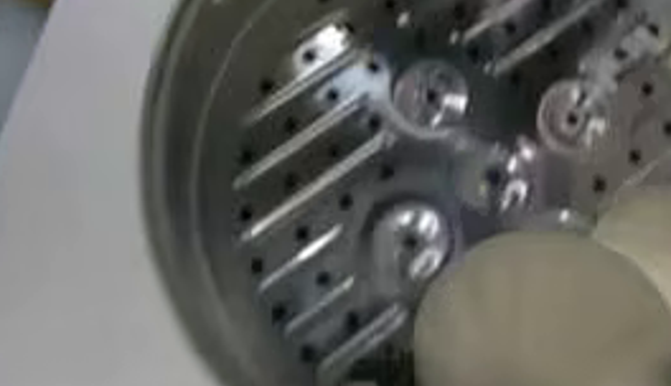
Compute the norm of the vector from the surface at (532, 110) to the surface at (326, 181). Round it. 11 cm
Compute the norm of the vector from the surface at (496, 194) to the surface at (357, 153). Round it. 7 cm
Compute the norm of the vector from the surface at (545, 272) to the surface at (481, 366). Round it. 3 cm
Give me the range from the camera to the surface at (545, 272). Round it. 22 cm
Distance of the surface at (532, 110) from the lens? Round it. 41 cm
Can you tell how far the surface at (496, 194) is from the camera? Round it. 40 cm
